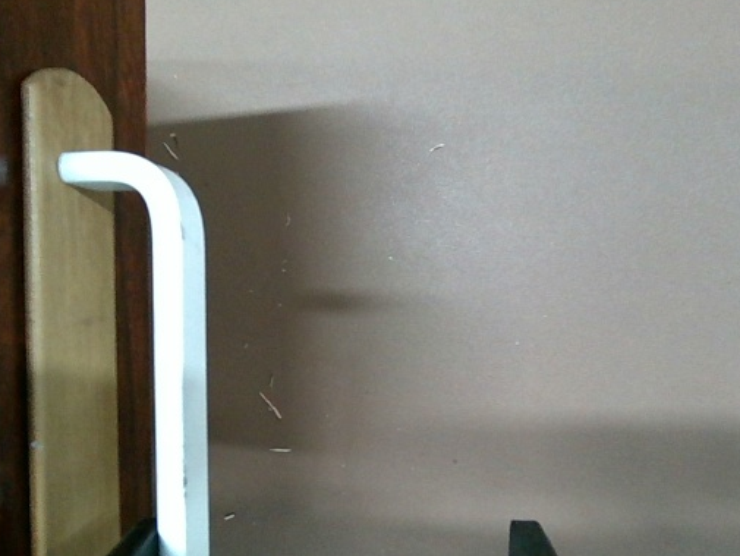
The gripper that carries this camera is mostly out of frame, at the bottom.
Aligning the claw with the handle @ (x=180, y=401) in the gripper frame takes 1.4 inches to the left and 1.8 inches up.
